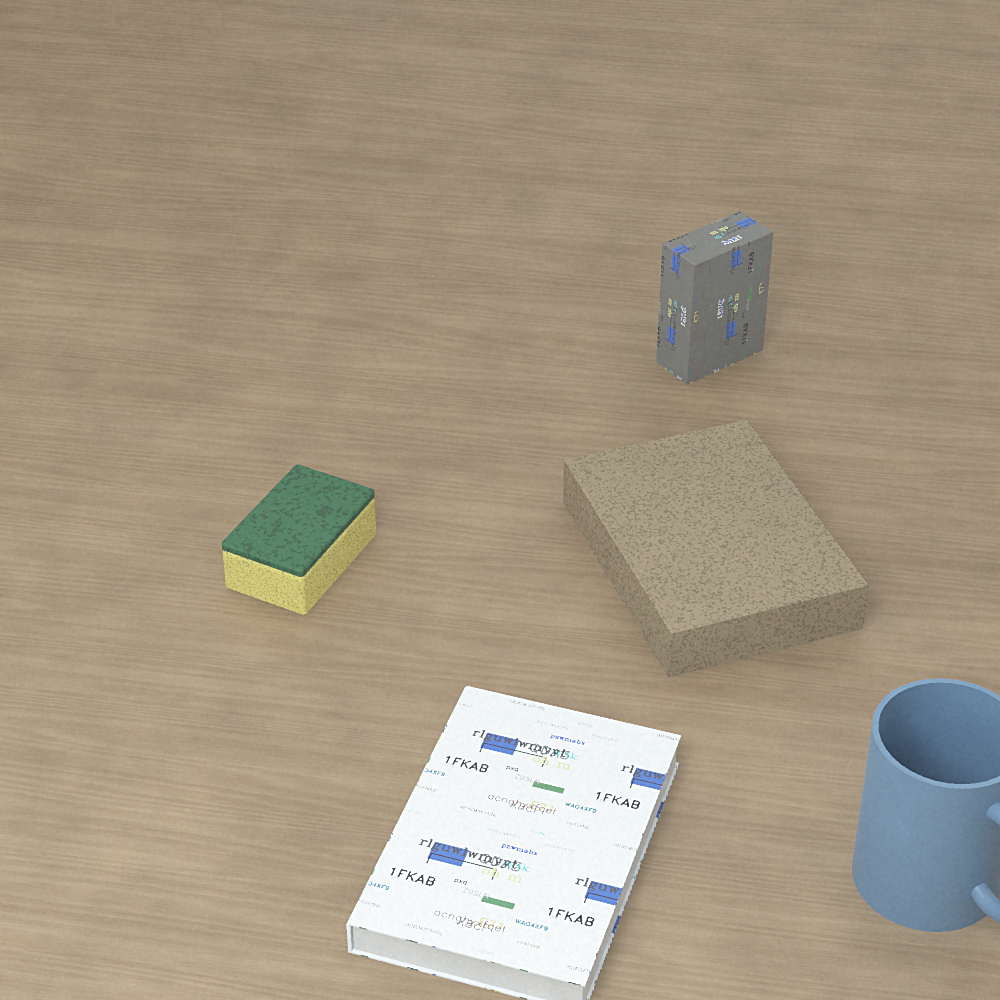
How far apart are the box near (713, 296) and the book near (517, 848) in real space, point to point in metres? 0.46
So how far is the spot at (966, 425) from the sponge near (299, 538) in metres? 0.45
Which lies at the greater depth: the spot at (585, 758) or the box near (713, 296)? box near (713, 296)
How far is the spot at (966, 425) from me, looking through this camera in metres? 1.49
